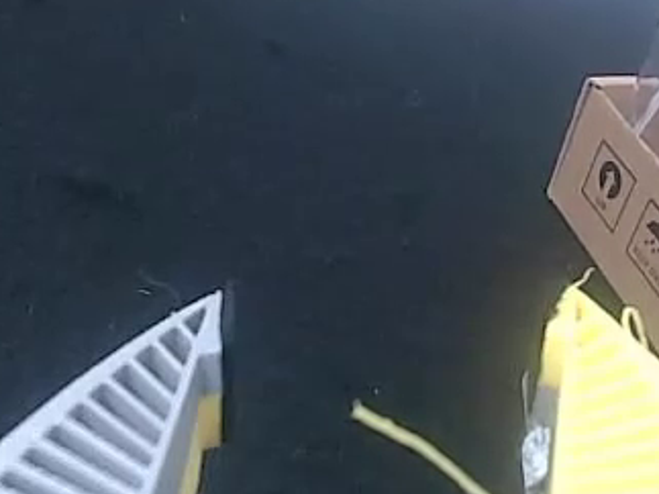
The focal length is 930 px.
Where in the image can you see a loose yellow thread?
(423, 450)

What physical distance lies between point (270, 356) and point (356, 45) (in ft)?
0.69

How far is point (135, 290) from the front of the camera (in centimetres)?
30.0

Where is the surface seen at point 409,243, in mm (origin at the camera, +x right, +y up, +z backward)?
(29, 1, -338)

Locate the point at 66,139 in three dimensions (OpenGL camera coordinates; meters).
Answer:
(-0.101, 0.041, -0.356)

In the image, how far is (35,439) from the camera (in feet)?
0.33

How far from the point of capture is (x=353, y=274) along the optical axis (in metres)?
0.32

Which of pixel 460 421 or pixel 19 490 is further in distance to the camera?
pixel 460 421

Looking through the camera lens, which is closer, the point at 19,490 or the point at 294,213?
the point at 19,490

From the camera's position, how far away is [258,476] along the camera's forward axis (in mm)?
254

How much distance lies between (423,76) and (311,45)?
56mm

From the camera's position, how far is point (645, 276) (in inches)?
12.07

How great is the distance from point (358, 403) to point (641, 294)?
0.10m

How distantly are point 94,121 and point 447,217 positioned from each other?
14.5 cm

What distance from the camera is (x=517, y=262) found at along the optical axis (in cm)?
33.8

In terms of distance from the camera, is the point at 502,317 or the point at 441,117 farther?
the point at 441,117

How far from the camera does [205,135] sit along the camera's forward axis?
372 millimetres

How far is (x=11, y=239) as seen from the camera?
0.31 metres
